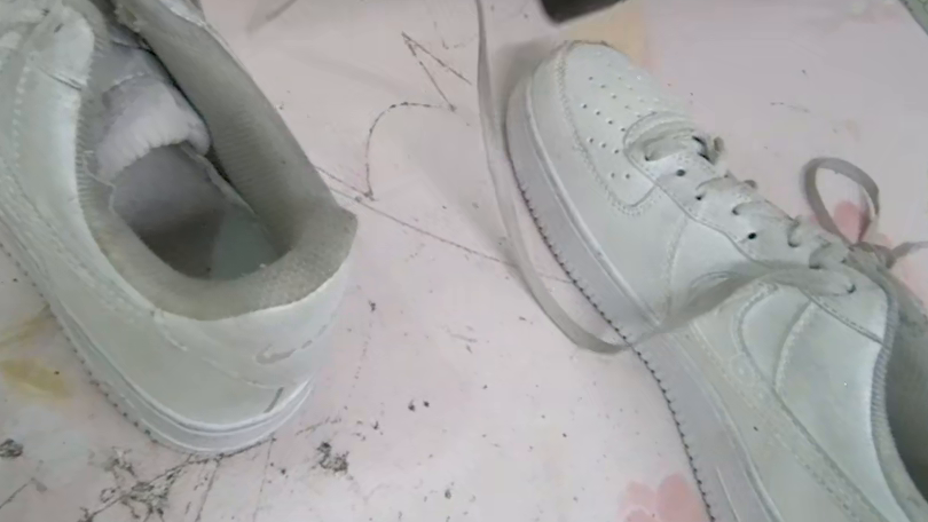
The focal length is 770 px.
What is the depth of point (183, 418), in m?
0.24
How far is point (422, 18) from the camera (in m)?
0.43
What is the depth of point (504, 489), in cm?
31.3
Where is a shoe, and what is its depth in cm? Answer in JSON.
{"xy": [851, 469], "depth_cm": 27.4}
